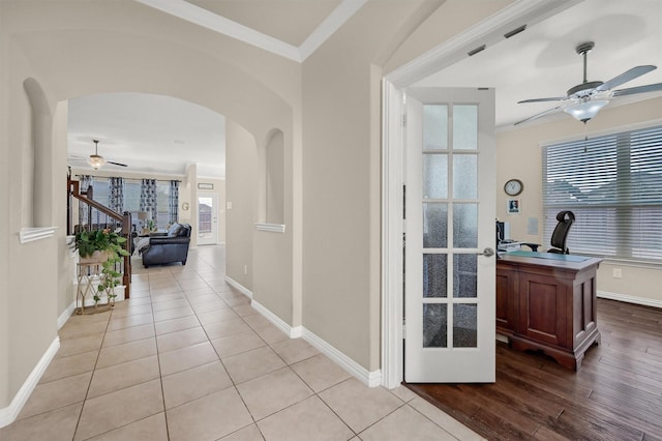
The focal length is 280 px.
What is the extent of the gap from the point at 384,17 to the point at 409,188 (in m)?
1.11

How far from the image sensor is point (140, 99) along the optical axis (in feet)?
14.1

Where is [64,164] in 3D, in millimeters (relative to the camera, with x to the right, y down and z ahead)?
(-2987, -632, 3189)

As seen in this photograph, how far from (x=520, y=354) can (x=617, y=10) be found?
2943mm

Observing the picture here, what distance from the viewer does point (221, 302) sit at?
3.71m

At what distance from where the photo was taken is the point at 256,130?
3.24 m

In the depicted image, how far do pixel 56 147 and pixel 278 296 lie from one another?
260 cm

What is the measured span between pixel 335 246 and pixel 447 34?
60.6 inches

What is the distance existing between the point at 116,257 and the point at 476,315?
3978 millimetres

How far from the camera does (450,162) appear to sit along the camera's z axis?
1949 millimetres

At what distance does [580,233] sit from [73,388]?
246 inches

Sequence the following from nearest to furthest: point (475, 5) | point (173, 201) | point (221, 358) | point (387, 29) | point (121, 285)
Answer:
point (475, 5), point (387, 29), point (221, 358), point (121, 285), point (173, 201)

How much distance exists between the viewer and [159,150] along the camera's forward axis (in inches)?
290

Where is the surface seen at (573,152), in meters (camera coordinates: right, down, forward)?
(3.79, -1.06, 4.44)

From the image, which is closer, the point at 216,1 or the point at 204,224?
the point at 216,1

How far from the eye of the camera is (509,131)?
5.23 metres

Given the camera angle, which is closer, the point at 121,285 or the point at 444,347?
the point at 444,347

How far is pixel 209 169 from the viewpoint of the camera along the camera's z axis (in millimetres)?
9805

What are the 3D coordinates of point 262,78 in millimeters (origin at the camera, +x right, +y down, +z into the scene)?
(-601, -1243, 2486)

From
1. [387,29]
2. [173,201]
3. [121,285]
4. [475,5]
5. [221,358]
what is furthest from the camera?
[173,201]

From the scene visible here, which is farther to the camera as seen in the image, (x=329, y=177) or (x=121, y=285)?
(x=121, y=285)

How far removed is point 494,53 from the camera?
302 centimetres

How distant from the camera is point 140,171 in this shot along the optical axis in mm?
9602
